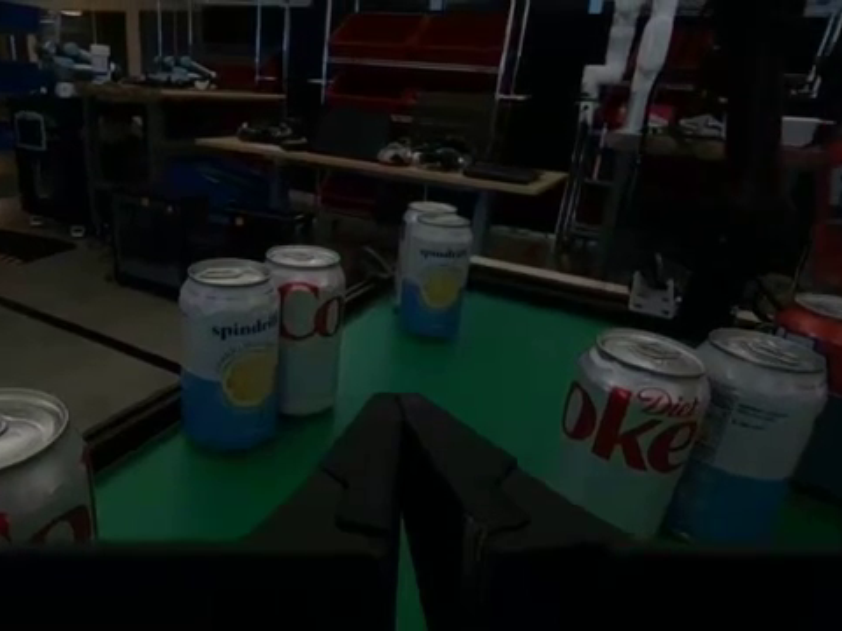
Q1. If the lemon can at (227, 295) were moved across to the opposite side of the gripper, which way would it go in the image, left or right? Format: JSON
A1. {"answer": "right"}

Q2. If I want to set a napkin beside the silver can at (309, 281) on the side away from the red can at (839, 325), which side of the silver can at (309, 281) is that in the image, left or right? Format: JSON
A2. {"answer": "left"}

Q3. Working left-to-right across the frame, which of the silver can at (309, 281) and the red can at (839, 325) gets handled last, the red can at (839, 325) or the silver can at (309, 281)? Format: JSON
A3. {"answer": "the red can"}

